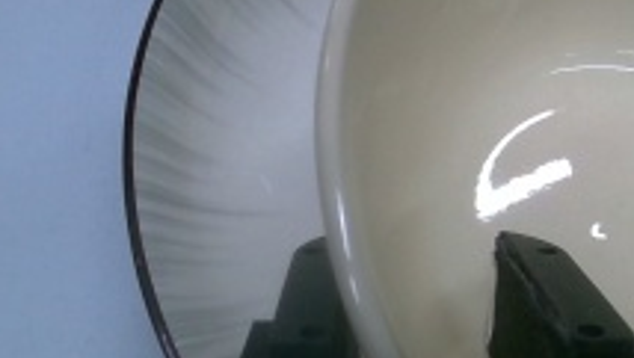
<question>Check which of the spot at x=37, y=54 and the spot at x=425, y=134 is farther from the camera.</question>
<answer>the spot at x=37, y=54</answer>
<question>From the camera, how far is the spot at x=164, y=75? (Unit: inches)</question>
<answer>~4.7 inches</answer>
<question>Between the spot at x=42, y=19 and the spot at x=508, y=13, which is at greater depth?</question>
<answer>the spot at x=42, y=19</answer>
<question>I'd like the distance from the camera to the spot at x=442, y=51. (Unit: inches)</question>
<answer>~4.3 inches</answer>
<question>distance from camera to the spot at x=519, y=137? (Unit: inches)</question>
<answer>~4.9 inches</answer>
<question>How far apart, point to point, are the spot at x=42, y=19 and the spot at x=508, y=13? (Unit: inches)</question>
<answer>~4.1 inches</answer>
